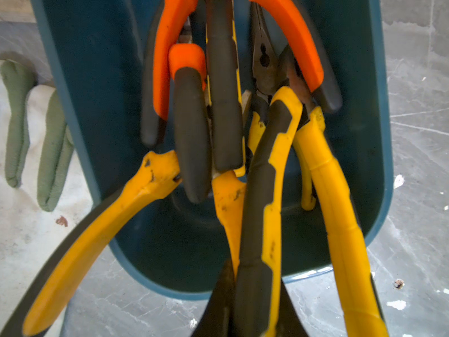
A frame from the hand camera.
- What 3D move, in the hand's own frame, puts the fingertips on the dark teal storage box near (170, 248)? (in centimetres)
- Left by 5.5 centimetres / down by 2.5 centimetres / forward by 3.2 centimetres
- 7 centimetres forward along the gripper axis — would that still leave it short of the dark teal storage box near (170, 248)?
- No
